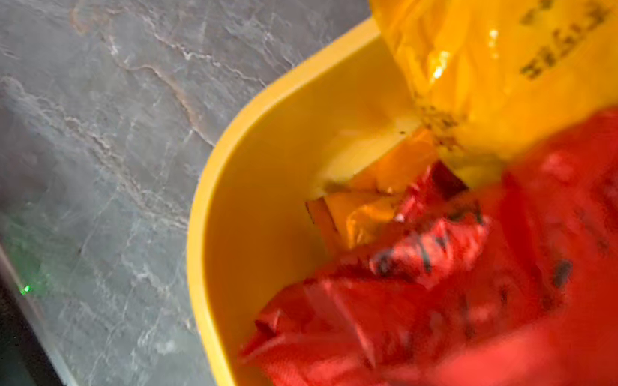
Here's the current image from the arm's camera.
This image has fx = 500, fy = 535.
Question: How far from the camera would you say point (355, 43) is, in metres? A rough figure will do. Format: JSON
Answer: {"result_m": 0.13}

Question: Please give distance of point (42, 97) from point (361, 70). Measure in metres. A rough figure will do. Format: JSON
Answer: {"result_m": 0.18}

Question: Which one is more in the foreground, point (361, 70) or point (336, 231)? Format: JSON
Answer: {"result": "point (361, 70)"}

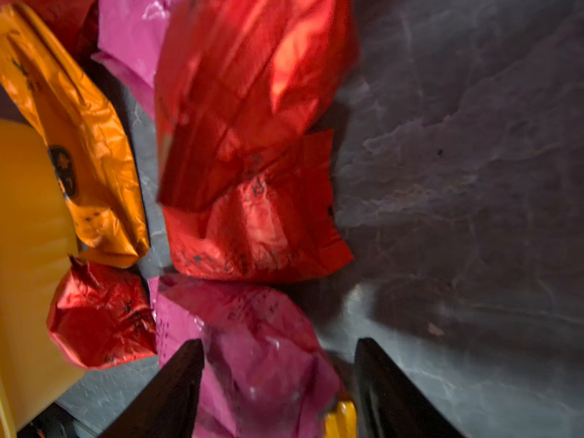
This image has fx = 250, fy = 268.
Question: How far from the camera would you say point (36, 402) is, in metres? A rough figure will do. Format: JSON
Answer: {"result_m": 0.18}

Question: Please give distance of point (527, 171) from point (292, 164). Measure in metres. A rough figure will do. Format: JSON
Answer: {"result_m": 0.07}

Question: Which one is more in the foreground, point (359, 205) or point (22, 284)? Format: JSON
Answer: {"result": "point (359, 205)"}

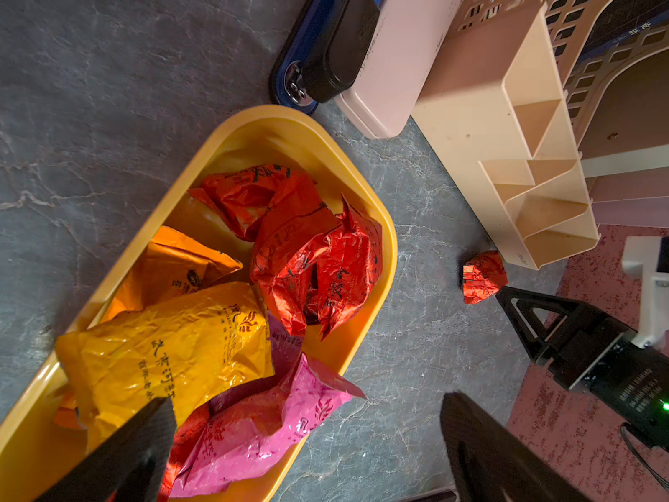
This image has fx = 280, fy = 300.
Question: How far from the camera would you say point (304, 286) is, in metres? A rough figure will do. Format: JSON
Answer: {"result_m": 0.17}

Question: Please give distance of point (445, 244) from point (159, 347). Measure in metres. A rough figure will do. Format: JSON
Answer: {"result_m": 0.34}

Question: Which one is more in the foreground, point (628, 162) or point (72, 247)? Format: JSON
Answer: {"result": "point (72, 247)"}

